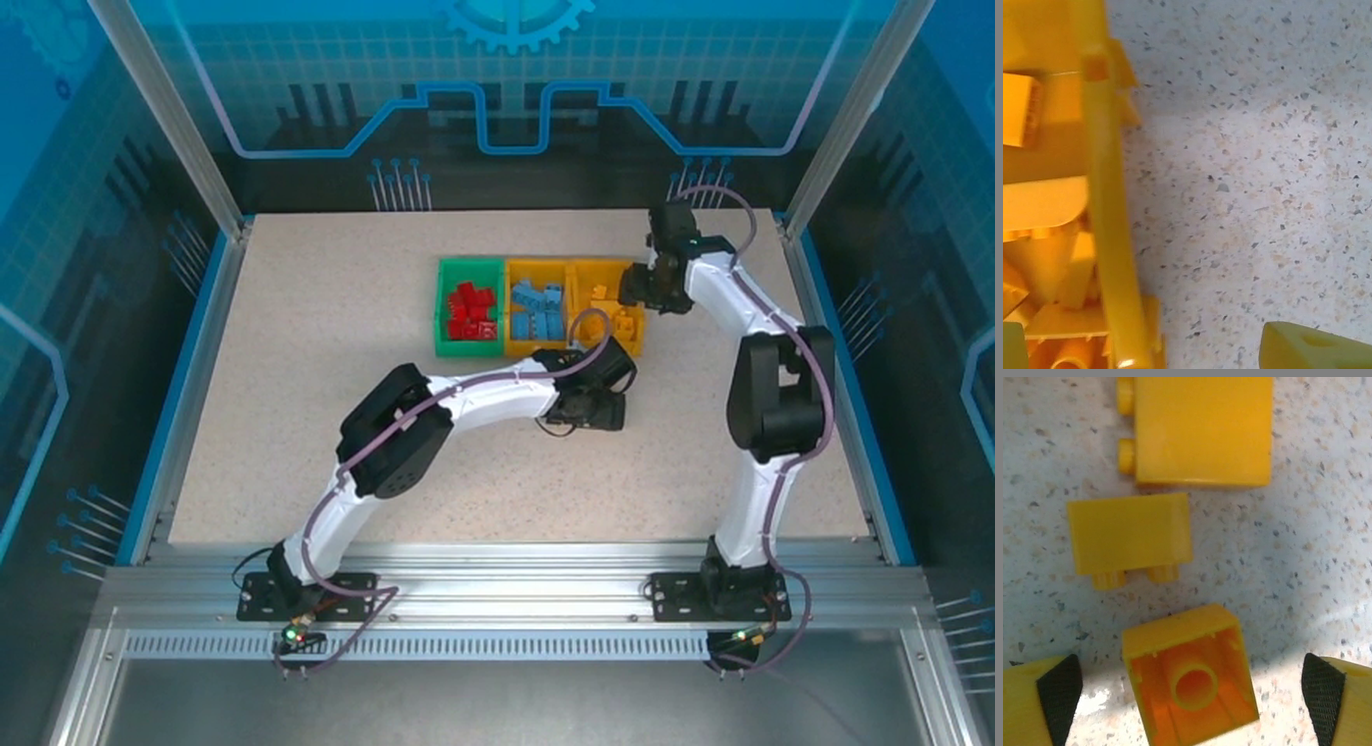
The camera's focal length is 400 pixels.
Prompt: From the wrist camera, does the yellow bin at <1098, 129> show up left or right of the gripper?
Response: Left.

